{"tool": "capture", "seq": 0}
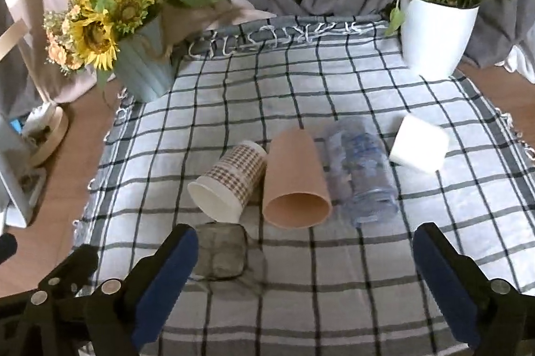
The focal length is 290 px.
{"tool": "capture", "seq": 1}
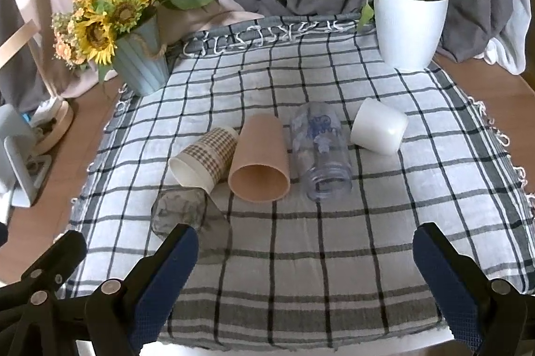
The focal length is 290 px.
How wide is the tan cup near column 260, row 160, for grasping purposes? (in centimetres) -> approximately 7 cm
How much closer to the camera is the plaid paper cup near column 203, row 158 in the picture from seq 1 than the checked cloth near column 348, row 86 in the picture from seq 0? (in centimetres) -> 14 cm
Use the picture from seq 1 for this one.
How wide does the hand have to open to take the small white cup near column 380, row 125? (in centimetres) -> approximately 7 cm
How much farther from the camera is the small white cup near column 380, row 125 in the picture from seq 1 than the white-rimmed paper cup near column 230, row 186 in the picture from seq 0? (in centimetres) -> 5 cm
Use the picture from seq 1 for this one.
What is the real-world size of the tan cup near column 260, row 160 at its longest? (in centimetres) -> approximately 12 cm
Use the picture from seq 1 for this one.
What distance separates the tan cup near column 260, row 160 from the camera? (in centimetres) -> approximately 32 cm
